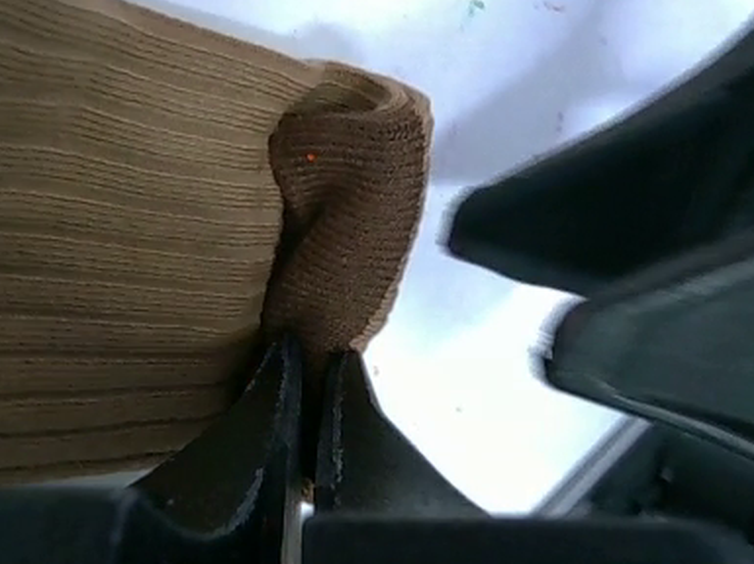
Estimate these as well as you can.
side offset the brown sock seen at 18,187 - left: 0.041 metres
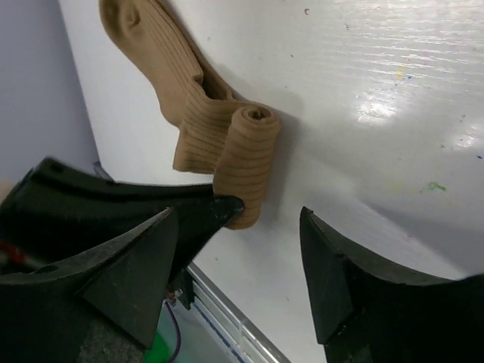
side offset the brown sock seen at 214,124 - left: 0.020 metres
